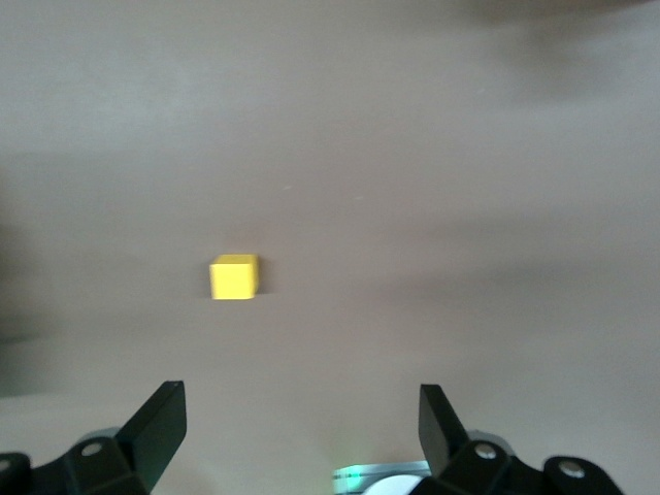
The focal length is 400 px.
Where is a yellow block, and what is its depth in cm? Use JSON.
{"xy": [234, 272], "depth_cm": 52.2}
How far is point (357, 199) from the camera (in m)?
0.548
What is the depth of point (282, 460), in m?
0.666
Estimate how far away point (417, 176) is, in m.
0.542
